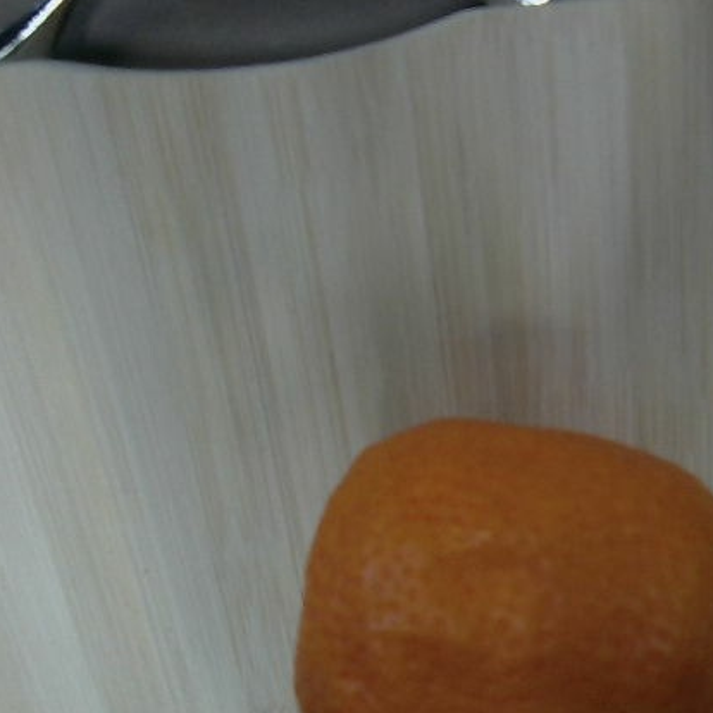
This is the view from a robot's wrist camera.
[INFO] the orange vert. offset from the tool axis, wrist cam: Up by 3 cm.
